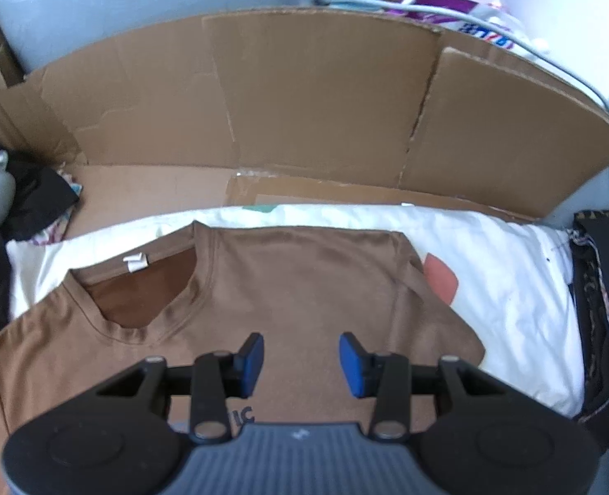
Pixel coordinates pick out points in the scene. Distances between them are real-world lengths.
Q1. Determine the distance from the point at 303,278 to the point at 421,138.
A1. ~18.9 centimetres

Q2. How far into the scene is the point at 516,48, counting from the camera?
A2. ~20.2 centimetres

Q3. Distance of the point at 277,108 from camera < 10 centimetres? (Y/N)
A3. N

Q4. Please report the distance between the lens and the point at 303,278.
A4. ~30.3 centimetres

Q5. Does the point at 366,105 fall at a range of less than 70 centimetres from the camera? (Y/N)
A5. Y

